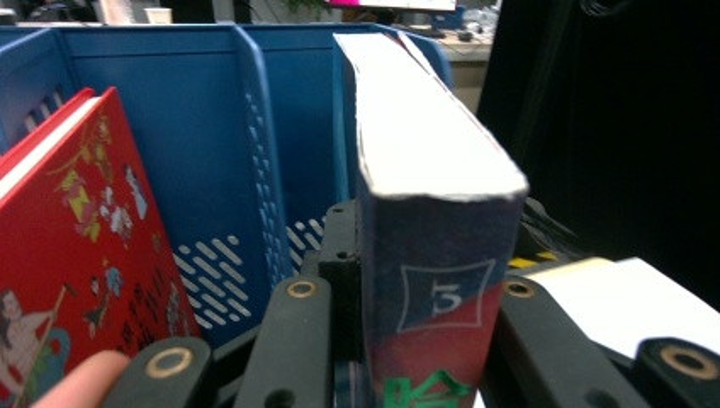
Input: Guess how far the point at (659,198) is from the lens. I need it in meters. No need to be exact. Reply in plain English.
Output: In camera coordinates, the point at (659,198) has a depth of 1.05 meters.
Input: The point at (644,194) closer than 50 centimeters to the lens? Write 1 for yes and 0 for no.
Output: 0
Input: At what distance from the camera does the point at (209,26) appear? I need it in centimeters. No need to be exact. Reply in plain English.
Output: In camera coordinates, the point at (209,26) has a depth of 19 centimeters.
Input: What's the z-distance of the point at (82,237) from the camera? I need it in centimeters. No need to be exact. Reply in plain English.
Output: The estimated depth of the point at (82,237) from the camera is 12 centimeters.
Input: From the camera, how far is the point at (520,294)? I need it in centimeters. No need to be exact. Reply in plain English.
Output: The distance from the camera to the point at (520,294) is 7 centimeters.
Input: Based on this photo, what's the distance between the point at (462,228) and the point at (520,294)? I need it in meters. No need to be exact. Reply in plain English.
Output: As the crow flies, the point at (462,228) to the point at (520,294) is 0.03 meters.
